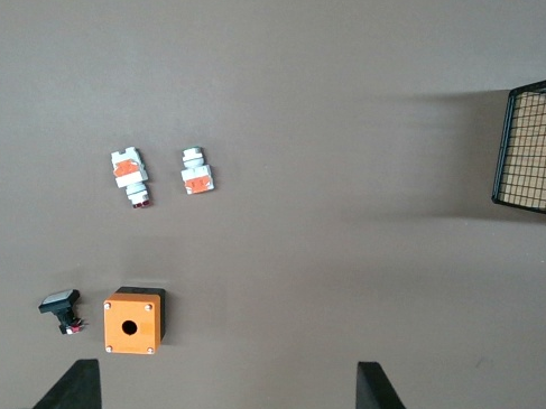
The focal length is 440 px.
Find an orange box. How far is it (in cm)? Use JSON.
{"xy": [133, 309], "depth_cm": 60.0}
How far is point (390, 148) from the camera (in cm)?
61.2
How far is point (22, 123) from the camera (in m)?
0.62
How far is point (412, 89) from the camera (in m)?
0.60
